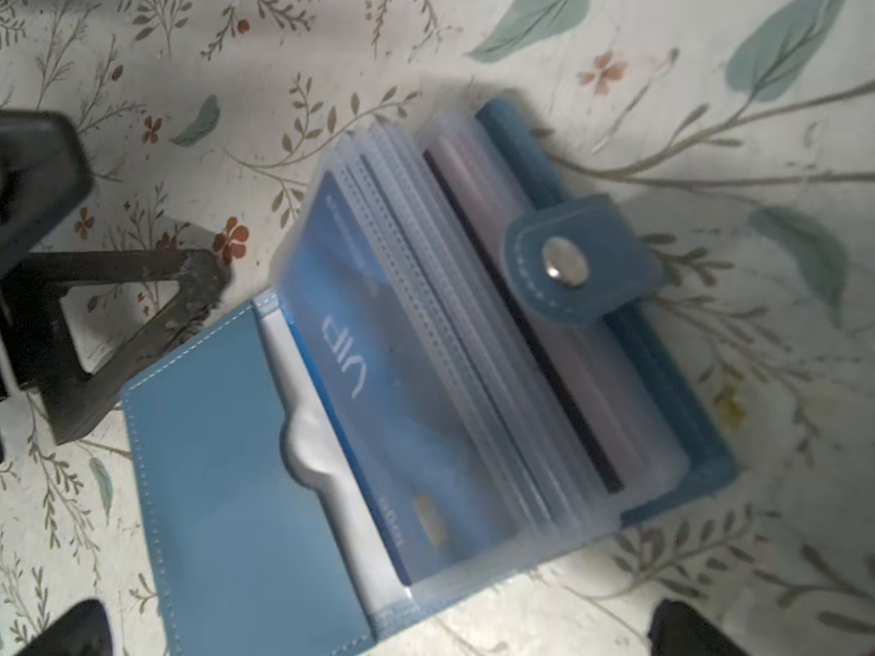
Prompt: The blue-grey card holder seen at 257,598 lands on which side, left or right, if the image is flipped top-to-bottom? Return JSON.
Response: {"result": "left"}

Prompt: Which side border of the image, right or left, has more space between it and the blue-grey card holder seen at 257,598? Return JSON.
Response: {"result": "right"}

